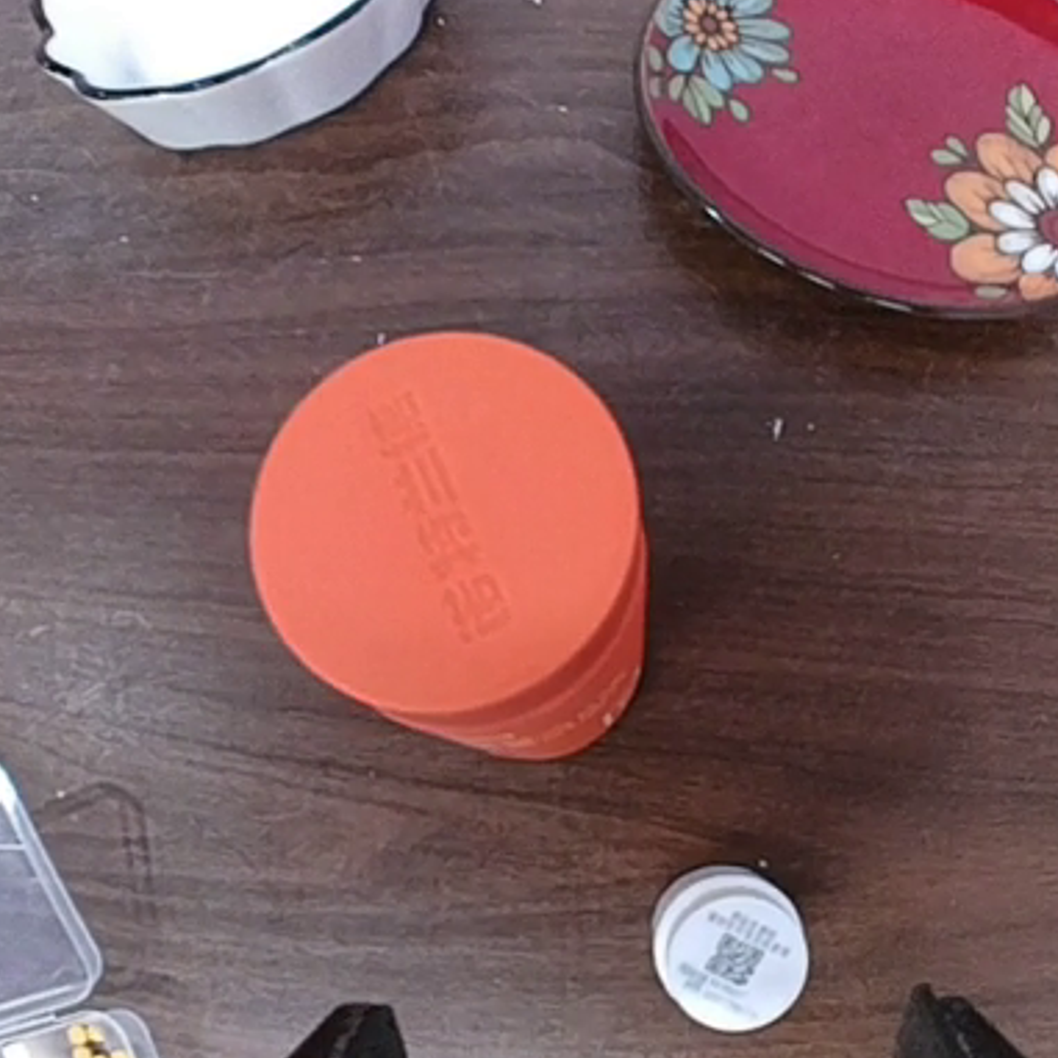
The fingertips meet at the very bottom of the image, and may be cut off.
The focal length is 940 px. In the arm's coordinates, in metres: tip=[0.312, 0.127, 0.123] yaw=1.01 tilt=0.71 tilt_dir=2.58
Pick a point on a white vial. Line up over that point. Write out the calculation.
White vial: pixel (728, 942)
Spot straight below the gripper: (652, 967)
Gap right in the picture ~ 0.013 m
Gap up in the picture ~ 0.005 m
Picture right, in the arm's axes = (cos(yaw), sin(yaw)) = (cos(1.01), sin(1.01)) = (0.532, 0.847)
Picture up, in the arm's axes = (-sin(yaw), cos(yaw)) = (-0.847, 0.532)
Move = gap right * picture right + gap up * picture up = 0.013 * (0.532, 0.847) + 0.005 * (-0.847, 0.532) = (0.003, 0.014) m
New position = tip + move = (0.312, 0.127) + (0.003, 0.014) = (0.315, 0.141) m
Distance to move = sqrt(0.003**2 + 0.014**2) = 0.014 m
Lined up before moving (within 0.02 m)? 0.014 < 0.02, so yes
